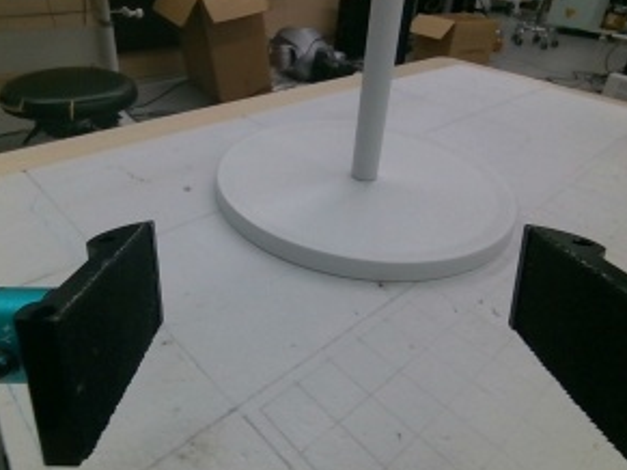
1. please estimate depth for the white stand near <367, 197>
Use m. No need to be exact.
Around 0.31 m.
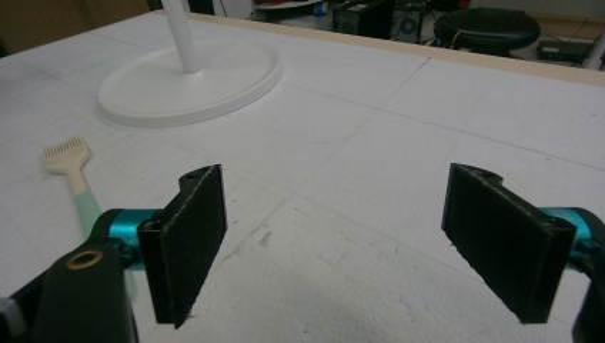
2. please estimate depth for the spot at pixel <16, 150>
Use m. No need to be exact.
Around 0.28 m.
